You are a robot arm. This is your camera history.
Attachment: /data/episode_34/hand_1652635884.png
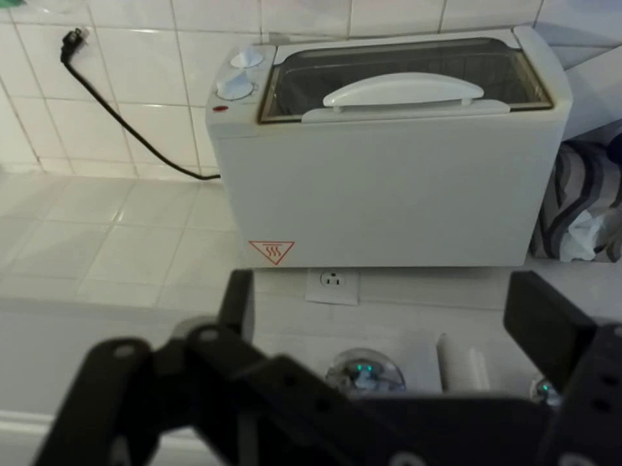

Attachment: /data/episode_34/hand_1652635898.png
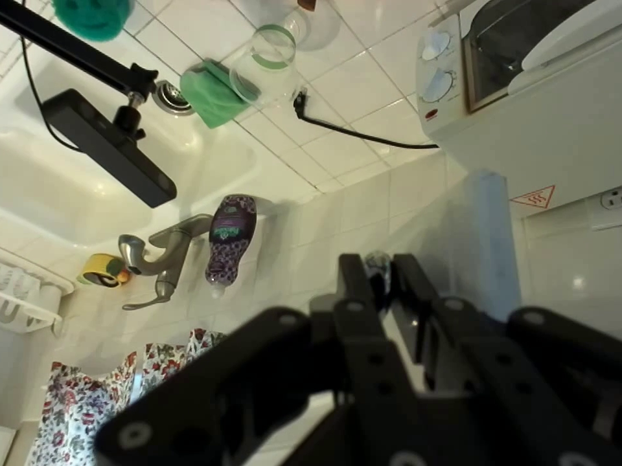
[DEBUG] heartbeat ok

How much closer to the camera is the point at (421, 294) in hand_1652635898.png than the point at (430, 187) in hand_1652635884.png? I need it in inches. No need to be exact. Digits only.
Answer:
15
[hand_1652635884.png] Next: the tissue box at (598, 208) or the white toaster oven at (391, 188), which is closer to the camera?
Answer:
white toaster oven
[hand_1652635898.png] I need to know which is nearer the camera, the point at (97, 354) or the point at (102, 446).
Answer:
point at (102, 446)
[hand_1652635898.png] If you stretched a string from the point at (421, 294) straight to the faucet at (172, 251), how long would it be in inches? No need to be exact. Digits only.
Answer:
44
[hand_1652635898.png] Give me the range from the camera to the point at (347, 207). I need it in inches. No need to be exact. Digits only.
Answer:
38
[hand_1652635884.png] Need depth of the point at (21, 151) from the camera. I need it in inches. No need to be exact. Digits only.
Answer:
31
